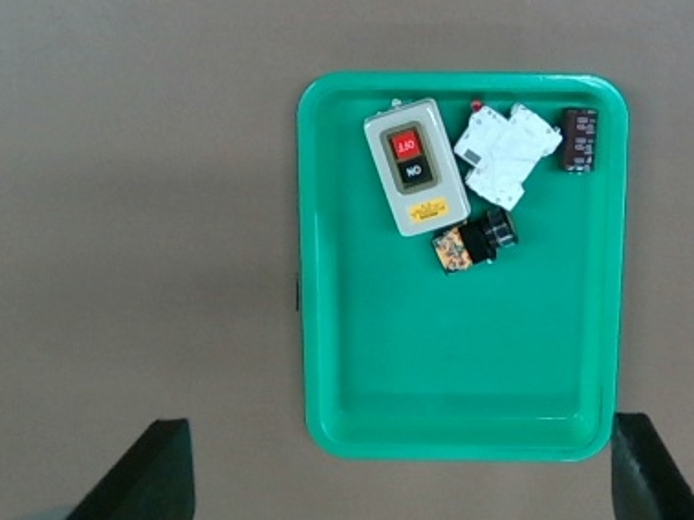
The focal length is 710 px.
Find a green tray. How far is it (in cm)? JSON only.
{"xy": [484, 363], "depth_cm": 62.2}
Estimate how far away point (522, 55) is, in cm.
57.7
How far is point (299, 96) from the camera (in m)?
0.586
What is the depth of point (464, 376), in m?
0.625
